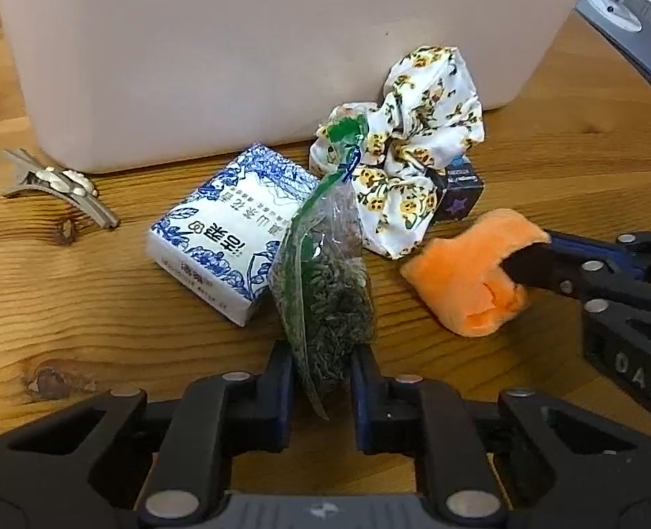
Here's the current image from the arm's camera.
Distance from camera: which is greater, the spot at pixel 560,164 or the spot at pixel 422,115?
The spot at pixel 560,164.

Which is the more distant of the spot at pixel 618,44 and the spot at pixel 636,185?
The spot at pixel 618,44.

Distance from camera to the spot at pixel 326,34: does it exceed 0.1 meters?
Yep.

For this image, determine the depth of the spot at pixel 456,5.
Around 0.186 meters.

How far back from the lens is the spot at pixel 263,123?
Around 0.208 meters.

